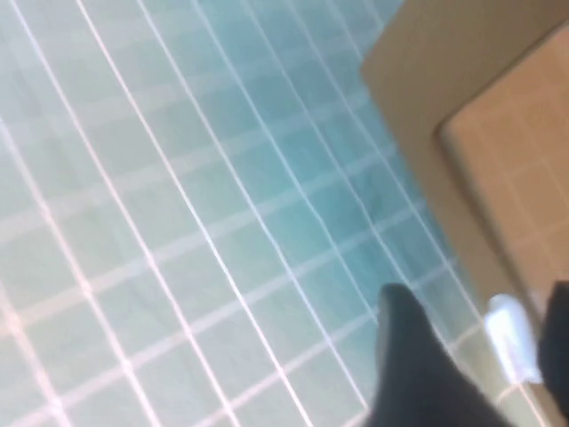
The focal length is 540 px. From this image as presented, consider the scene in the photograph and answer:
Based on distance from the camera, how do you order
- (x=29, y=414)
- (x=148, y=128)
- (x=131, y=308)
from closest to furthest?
(x=29, y=414)
(x=131, y=308)
(x=148, y=128)

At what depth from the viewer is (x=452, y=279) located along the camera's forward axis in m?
0.415

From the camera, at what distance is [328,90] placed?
1.430 feet

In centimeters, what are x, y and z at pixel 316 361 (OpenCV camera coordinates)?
(2.5, 9.3, 35.0)

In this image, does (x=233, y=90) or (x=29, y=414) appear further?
(x=233, y=90)

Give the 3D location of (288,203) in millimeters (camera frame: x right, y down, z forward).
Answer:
(8, -12, 384)

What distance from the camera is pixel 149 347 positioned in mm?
311

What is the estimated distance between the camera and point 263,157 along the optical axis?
0.389 m

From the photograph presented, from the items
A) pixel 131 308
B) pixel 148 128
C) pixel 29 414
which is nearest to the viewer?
pixel 29 414

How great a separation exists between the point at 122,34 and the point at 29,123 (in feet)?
0.311

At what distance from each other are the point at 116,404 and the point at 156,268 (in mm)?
80

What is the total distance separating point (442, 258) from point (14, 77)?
32.5 cm

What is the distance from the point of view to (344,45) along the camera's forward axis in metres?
0.460

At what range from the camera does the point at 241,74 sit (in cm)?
40.6

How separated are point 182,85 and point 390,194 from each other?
0.584ft

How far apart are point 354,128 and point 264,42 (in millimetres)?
98

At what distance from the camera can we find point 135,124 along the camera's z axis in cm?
35.7

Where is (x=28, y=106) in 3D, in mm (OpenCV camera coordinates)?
(-153, -70, 334)

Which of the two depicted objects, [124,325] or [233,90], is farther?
[233,90]

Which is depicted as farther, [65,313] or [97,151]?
[97,151]

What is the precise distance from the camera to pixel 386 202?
418 millimetres

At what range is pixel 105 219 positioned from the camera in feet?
1.076

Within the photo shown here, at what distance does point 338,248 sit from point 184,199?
116 mm
